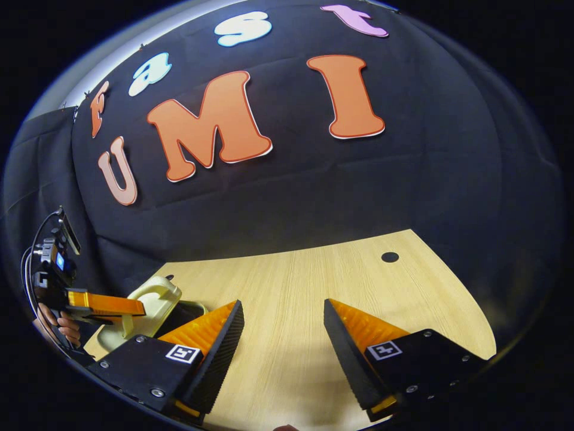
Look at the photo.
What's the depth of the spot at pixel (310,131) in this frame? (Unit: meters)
0.463 meters
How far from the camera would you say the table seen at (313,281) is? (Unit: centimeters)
49.2 centimeters
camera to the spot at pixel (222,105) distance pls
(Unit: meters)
0.437 meters
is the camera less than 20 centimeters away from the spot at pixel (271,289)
no
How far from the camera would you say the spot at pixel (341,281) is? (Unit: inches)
18.2 inches
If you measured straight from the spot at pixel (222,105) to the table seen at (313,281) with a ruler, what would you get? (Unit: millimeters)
590 millimeters
